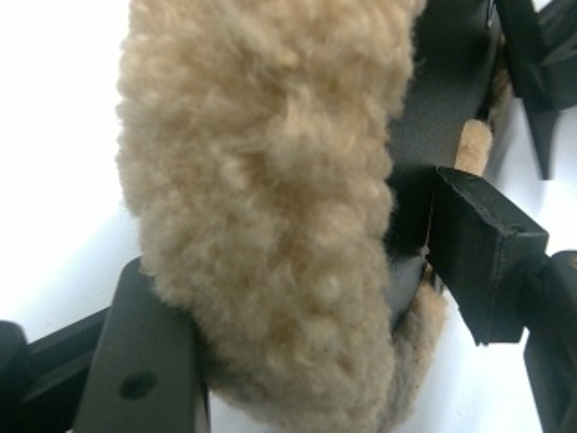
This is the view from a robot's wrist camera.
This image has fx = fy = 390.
Operator: So how far away from us is point column 103, row 350 in this picture? Roughly is fine.
Robot: 6 cm
Operator: How far is point column 103, row 350 from point column 563, row 314? Roughly is fine.
Robot: 7 cm
Operator: depth from camera for point column 283, row 325
Roughly is fine.
Robot: 6 cm
Operator: Which of the two, point column 350, row 273 or point column 572, row 71, is further from the camera?
Robot: Point column 572, row 71
Operator: Which is farther out, point column 413, row 242 or point column 282, row 87?
Robot: Point column 413, row 242
